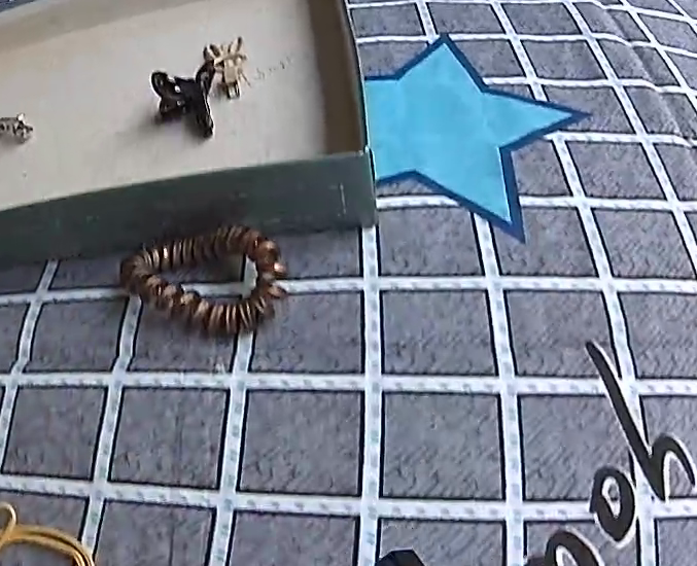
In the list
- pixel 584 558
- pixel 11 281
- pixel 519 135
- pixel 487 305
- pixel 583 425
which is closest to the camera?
pixel 584 558

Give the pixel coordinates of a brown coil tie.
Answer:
[165,297]

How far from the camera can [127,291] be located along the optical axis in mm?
230

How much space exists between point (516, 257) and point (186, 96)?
156mm

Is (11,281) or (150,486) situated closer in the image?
(150,486)

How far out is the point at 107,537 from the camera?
17.3 cm

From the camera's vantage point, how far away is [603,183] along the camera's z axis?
24.6cm

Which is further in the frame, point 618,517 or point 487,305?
point 487,305

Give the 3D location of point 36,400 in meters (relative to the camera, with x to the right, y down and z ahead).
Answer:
(-0.110, 0.041, 0.202)

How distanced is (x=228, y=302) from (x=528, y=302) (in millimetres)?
106

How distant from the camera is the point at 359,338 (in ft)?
0.686

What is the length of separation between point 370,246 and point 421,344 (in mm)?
45

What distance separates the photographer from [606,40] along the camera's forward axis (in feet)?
1.004

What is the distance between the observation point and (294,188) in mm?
219

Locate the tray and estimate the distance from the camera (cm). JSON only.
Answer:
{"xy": [83, 231], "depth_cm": 22.9}

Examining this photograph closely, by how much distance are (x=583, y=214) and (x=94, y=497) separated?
0.205 m

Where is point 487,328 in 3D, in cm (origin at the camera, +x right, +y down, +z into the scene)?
(4.7, 1.4, 20.8)

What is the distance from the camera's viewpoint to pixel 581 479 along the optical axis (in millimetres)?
176

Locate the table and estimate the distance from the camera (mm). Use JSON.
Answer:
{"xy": [474, 410], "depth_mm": 192}

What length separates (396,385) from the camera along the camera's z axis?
7.78 inches
